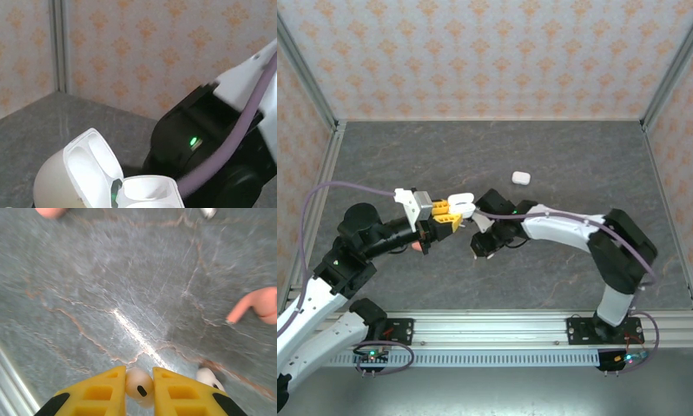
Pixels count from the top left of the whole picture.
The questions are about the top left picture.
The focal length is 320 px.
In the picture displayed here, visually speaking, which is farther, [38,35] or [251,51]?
[38,35]

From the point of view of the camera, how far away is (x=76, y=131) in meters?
0.760

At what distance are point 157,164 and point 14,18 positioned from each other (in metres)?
0.691

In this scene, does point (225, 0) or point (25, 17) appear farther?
point (25, 17)

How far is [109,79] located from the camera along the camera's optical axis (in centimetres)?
92.4

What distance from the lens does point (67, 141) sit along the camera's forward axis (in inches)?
28.25

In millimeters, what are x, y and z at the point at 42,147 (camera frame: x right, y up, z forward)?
(-207, -96, 688)

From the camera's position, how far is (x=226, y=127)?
207 millimetres

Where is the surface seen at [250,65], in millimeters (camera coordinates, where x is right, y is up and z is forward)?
(81, 28, 226)

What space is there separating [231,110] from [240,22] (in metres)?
0.555

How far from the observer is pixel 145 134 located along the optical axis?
0.767 metres

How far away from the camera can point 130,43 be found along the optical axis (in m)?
0.852

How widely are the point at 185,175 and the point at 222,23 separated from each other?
0.613 metres

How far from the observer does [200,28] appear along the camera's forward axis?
29.69 inches

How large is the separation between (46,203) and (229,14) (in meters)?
0.718

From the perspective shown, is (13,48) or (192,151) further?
(13,48)

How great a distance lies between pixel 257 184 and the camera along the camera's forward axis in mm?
194
